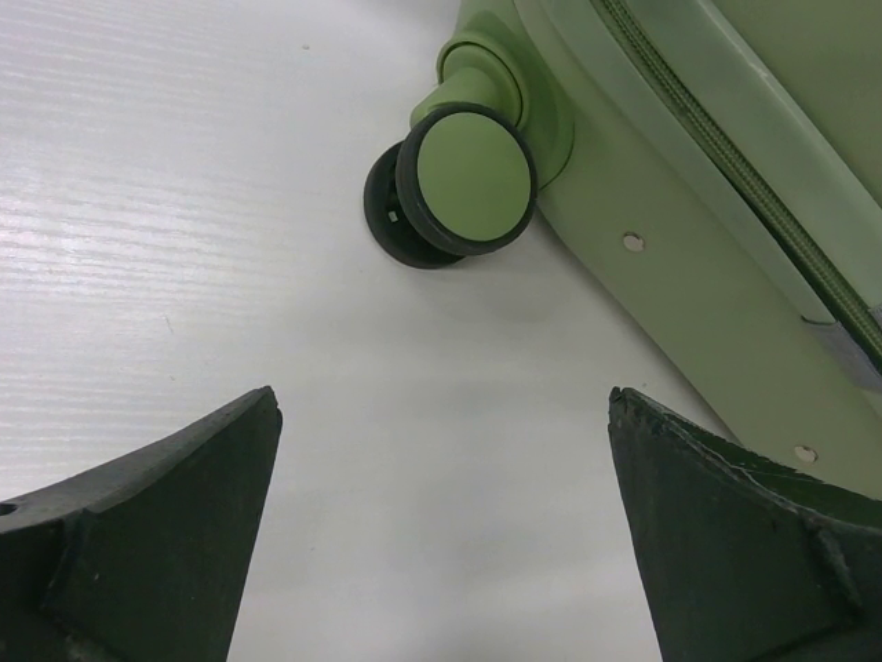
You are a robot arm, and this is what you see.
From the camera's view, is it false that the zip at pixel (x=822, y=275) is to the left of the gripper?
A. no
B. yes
B. yes
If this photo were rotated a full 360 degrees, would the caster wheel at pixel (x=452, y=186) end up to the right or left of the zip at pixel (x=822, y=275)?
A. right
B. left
B. left
